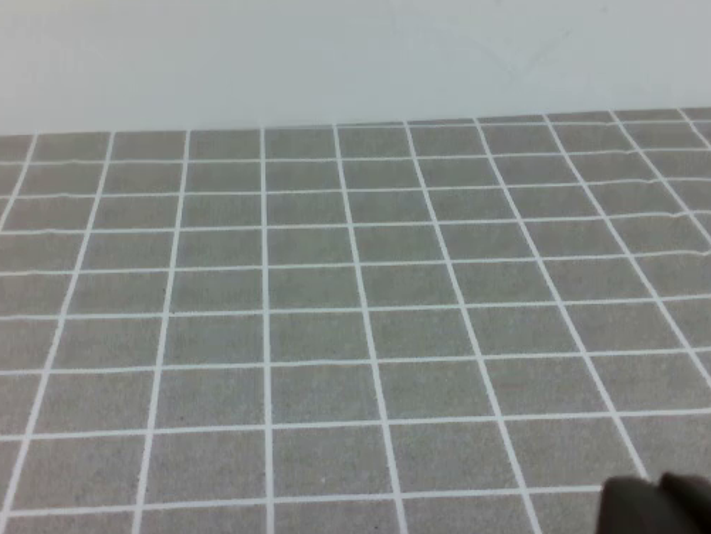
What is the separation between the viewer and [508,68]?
56.1 centimetres

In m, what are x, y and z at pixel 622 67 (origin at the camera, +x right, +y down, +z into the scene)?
(0.170, -0.127, 0.571)

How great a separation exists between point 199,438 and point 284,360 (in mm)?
56

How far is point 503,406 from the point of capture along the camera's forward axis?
1.126 feet

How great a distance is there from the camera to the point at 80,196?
0.470m

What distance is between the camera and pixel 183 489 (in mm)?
302

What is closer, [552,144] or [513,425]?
[513,425]

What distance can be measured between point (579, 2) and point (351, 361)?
11.94 inches

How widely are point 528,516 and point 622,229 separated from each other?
0.213m

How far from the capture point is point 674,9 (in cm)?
55.4

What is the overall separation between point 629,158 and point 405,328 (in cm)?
22.7

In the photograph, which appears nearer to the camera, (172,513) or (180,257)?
(172,513)

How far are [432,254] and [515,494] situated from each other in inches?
6.18

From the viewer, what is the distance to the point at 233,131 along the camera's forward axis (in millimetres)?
550

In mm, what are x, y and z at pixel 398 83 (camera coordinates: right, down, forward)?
(27, -117, 557)

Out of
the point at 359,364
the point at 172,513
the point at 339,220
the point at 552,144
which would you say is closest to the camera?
the point at 172,513

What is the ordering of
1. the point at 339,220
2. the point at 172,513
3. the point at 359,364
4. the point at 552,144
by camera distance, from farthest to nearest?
the point at 552,144 → the point at 339,220 → the point at 359,364 → the point at 172,513

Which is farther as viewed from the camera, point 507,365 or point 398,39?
point 398,39

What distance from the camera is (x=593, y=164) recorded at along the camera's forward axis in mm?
527

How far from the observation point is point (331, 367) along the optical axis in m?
0.360

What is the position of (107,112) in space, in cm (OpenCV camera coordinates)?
(-15.6, -9.7, 54.3)

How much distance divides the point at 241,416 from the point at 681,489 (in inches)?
9.49

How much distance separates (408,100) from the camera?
22.18 inches
